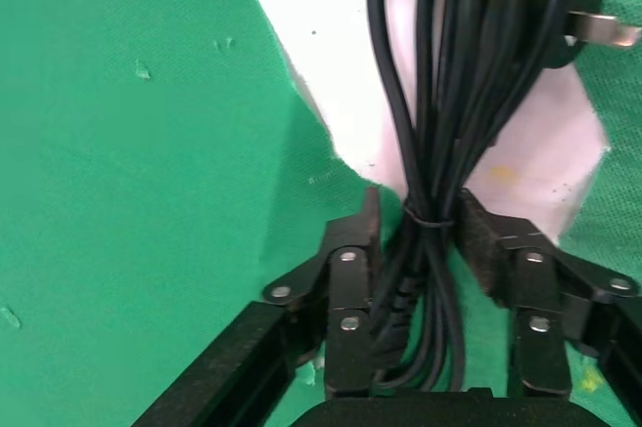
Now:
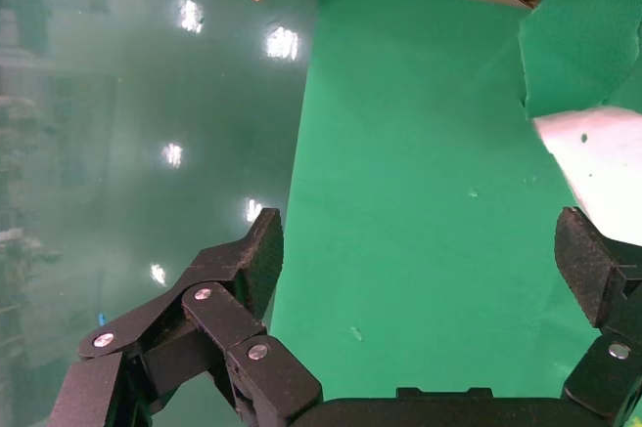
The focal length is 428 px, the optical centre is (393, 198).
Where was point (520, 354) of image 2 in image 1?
hidden
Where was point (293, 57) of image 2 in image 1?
out of view
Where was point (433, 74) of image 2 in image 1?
out of view
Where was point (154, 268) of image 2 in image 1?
out of view
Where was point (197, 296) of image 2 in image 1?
on the gripper
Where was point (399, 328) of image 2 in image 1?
[68, 302]
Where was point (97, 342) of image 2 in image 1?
on the gripper
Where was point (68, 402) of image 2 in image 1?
on the gripper
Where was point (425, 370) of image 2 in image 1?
[117, 362]
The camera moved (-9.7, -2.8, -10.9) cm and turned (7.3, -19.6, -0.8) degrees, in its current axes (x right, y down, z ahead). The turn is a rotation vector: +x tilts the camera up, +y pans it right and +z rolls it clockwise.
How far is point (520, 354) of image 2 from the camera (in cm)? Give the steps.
In image 1: hidden, so can't triangulate
Estimated depth ≈ 31.9 cm
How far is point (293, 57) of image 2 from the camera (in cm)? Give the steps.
In image 1: out of view, so can't triangulate
Estimated depth ≈ 40.1 cm
